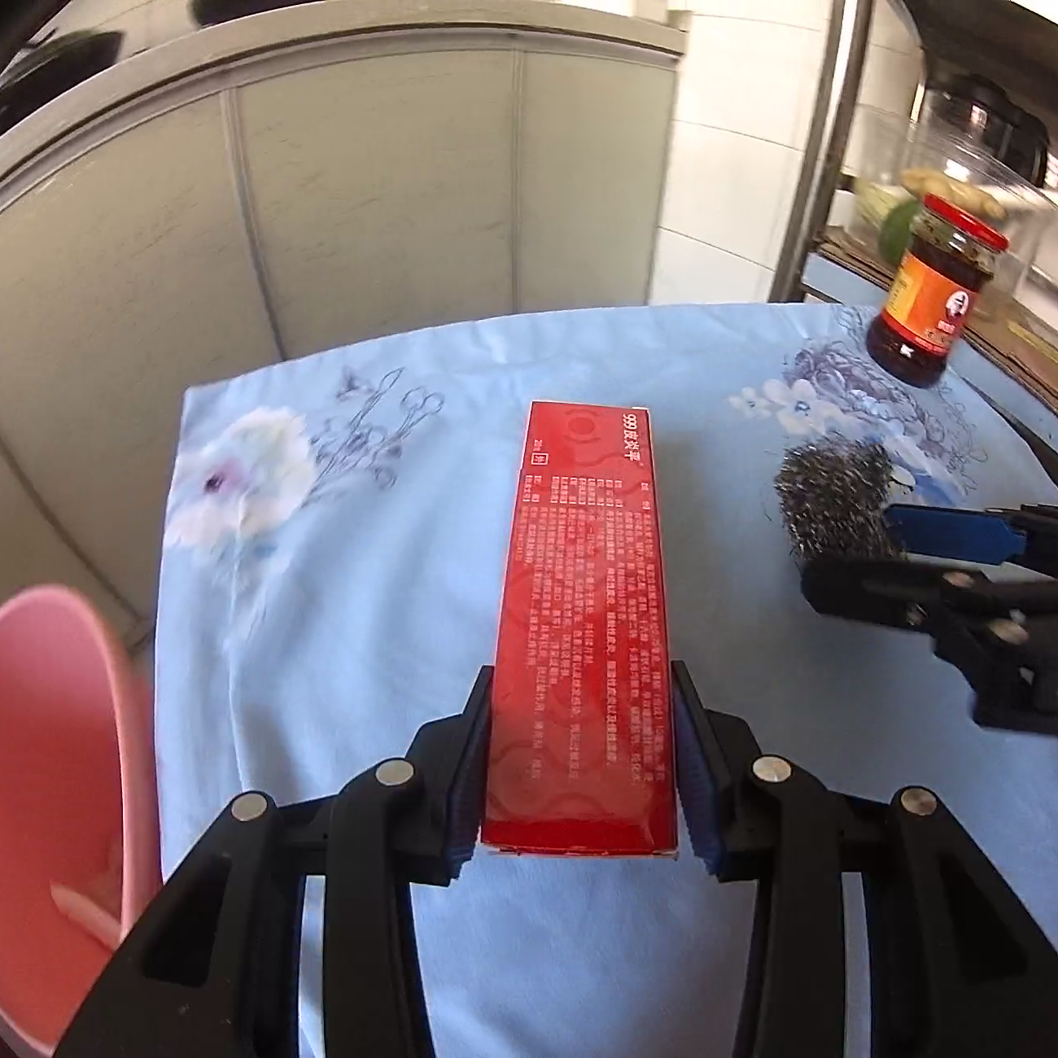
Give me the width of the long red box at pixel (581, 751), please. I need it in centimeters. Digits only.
4
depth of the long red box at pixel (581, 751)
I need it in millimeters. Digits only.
99
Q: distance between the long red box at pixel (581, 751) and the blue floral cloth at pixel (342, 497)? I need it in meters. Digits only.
0.14
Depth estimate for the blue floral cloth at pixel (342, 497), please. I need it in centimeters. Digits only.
18
